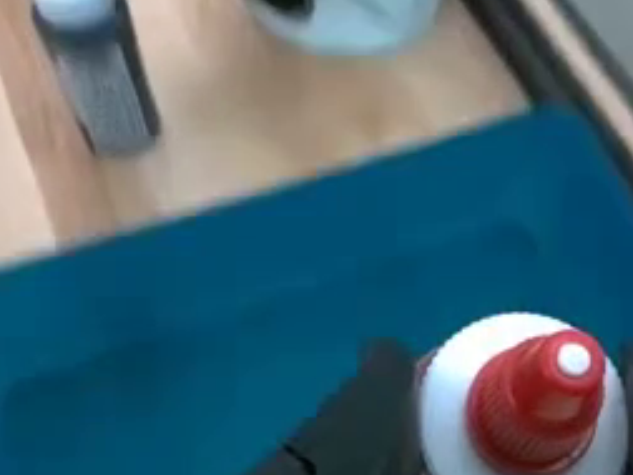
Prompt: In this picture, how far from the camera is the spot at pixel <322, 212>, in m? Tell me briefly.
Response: Along the camera's viewing axis, the spot at pixel <322, 212> is 0.312 m out.

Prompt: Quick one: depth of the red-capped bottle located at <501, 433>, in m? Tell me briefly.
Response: The red-capped bottle located at <501, 433> lies at roughly 0.089 m from the camera.

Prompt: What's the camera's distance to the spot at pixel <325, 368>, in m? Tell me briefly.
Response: The estimated depth of the spot at pixel <325, 368> from the camera is 0.334 m.

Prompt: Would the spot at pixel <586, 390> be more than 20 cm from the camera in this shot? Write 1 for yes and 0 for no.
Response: 0

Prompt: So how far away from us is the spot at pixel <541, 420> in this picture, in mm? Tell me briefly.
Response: From where the picture was taken, the spot at pixel <541, 420> is about 85 mm away.

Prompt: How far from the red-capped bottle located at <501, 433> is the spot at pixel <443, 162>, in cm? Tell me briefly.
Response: The spot at pixel <443, 162> and the red-capped bottle located at <501, 433> are 23.3 cm apart.

